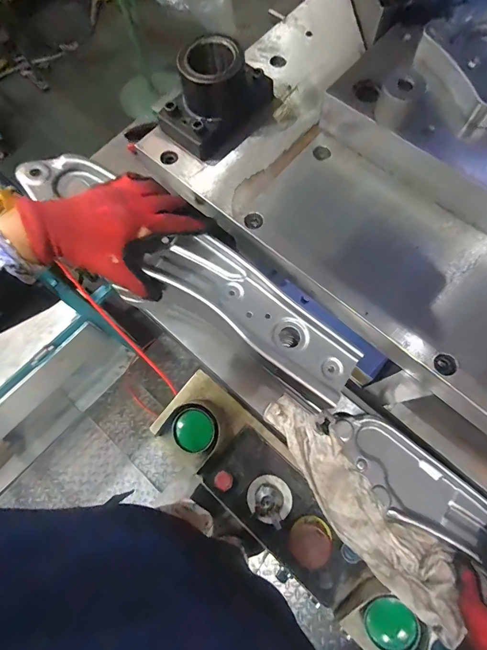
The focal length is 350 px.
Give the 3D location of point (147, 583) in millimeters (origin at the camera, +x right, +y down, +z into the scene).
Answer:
(-55, 148, 201)

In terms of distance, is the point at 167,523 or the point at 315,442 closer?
the point at 167,523

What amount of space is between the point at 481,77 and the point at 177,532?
0.492 m

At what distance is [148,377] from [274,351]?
1156 mm

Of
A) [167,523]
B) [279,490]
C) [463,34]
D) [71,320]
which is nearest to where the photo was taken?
[167,523]

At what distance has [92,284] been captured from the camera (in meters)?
1.003

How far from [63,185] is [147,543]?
39.4 cm

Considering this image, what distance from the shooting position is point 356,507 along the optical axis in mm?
483

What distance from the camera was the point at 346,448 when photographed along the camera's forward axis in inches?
20.51

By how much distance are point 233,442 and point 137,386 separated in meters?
0.974

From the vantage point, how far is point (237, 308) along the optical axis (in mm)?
407

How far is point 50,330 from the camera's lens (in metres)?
1.021

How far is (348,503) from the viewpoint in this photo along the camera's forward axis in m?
0.485

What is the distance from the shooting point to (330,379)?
0.396 meters

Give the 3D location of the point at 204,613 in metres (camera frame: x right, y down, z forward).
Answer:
(-0.023, 0.166, 0.203)

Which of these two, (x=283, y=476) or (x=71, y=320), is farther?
(x=71, y=320)

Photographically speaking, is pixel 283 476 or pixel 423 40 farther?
pixel 283 476

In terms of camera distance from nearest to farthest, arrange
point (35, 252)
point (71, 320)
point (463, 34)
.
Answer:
1. point (35, 252)
2. point (463, 34)
3. point (71, 320)

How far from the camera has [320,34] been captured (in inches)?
18.85

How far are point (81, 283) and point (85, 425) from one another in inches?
28.20

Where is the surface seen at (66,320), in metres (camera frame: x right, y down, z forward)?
(-0.515, -0.013, 1.023)

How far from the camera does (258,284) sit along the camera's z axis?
0.414 metres

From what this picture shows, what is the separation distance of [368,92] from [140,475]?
1.401m
